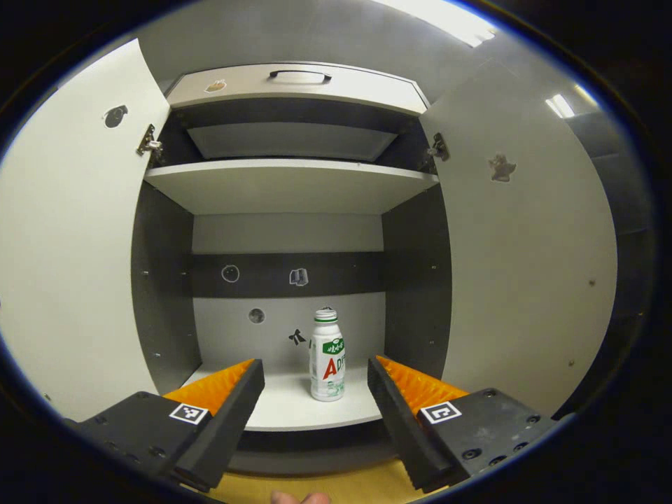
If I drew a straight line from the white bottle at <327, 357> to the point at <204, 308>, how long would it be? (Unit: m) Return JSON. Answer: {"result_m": 0.322}
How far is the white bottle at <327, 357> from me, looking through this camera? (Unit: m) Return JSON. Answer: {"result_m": 0.336}
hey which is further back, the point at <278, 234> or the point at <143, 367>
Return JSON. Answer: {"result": "point at <278, 234>"}
